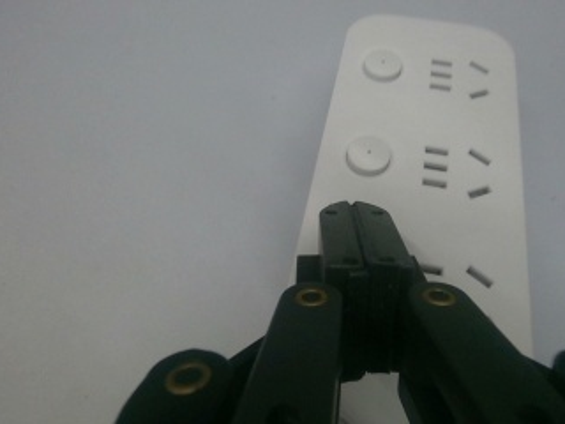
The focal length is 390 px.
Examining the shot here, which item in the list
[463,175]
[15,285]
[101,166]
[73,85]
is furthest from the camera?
[73,85]

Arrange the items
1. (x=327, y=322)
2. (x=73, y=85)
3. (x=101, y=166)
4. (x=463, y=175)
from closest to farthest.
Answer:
(x=327, y=322), (x=463, y=175), (x=101, y=166), (x=73, y=85)

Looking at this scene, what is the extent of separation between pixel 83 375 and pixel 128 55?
147 mm

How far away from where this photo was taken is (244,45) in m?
0.195

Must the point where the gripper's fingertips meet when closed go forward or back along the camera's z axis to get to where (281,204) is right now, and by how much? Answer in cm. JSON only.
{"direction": "forward", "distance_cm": 4.2}

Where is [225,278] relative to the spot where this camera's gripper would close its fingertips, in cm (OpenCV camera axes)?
(-3.7, 1.8, 2.9)

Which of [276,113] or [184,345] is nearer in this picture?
[184,345]

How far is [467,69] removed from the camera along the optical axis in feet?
0.454

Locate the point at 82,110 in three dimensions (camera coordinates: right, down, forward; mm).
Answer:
(-91, -46, 180)

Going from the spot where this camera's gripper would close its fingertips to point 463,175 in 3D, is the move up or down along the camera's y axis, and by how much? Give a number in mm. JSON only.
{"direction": "up", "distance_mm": 18}

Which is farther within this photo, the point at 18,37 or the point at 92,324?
the point at 18,37

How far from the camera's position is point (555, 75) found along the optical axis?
177 mm

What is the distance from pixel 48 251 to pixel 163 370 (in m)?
0.115

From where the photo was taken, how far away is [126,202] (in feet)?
0.515

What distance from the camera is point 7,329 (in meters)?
0.137

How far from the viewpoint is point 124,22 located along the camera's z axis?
0.207m

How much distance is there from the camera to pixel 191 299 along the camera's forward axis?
0.453ft

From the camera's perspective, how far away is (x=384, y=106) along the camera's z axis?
132 millimetres

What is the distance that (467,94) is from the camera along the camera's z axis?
0.436 feet

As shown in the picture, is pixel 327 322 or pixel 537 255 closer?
pixel 327 322

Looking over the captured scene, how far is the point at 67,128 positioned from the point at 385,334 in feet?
0.543

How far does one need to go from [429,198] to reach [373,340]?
0.058 meters

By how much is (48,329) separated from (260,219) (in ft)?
0.268

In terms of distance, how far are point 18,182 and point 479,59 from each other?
0.190 meters

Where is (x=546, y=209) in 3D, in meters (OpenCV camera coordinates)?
(0.105, -0.001, 0.146)

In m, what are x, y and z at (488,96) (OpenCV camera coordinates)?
(0.074, -0.041, 0.132)

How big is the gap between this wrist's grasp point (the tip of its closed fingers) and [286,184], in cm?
5.1
